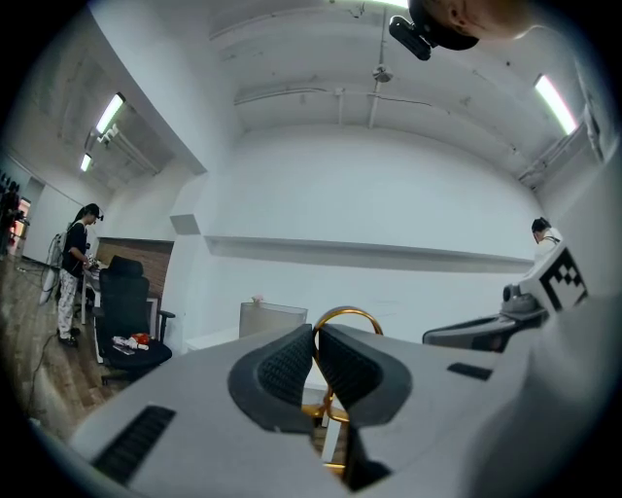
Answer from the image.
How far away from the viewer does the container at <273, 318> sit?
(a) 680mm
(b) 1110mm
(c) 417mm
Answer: a
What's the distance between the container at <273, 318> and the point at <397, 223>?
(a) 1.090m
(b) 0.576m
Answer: a
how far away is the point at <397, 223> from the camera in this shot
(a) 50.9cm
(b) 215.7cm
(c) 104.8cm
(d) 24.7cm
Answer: c
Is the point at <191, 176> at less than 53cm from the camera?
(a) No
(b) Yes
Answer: a
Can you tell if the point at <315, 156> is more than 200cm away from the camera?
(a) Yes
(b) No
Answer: b
